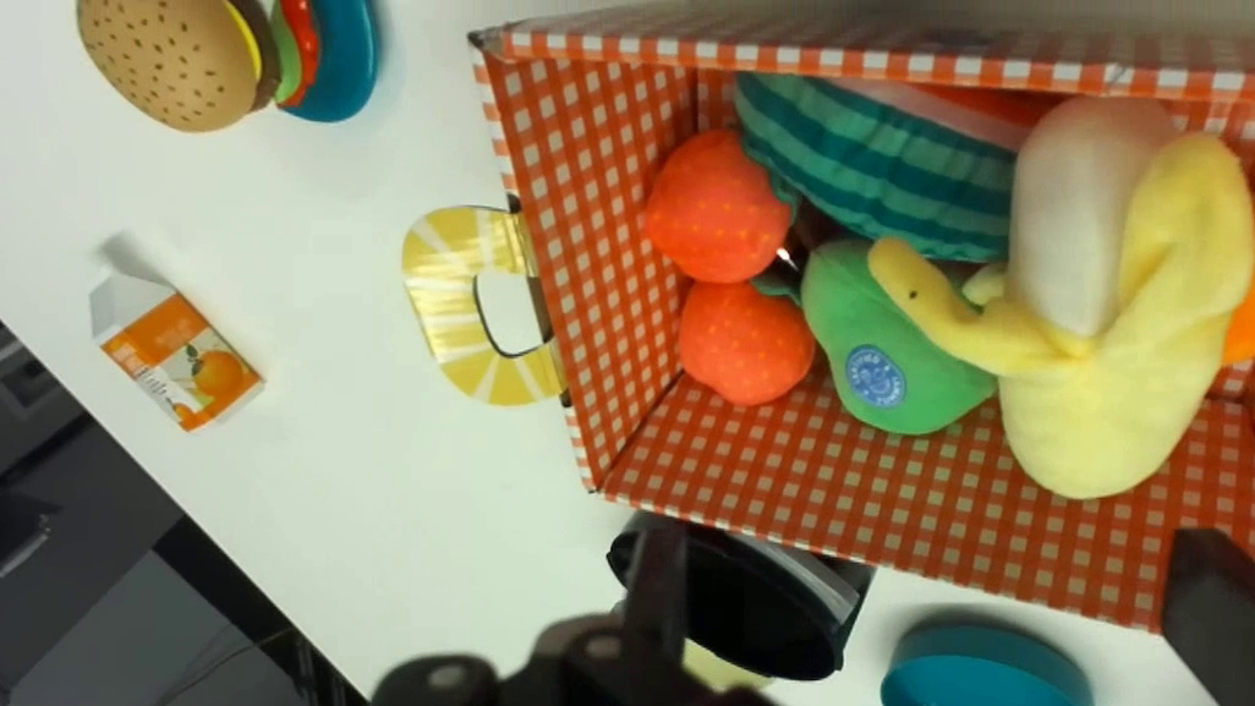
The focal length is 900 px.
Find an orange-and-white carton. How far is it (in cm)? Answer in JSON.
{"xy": [182, 351], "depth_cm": 53.8}
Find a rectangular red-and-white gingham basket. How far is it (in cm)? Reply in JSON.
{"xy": [598, 233], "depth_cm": 30.8}
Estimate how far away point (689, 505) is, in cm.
34.6
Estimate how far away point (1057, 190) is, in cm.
22.4
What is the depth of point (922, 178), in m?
0.260
